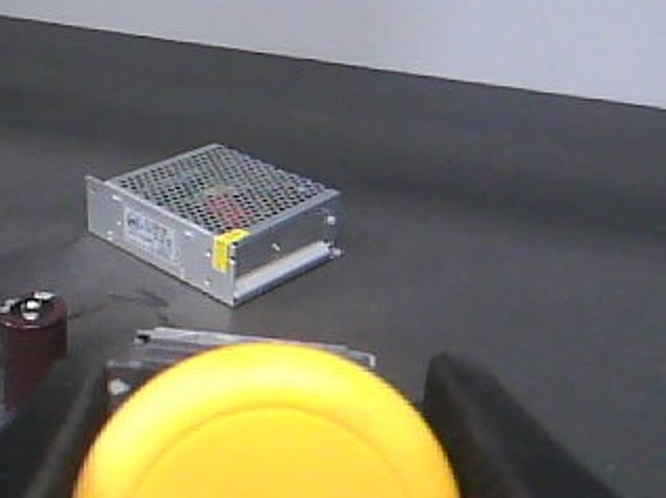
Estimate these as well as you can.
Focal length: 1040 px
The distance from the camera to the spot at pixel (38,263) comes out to 0.60 m.
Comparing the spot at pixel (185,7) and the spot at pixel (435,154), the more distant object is the spot at pixel (185,7).
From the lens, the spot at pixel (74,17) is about 1.06 m away.
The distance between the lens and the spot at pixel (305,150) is 0.79 m.
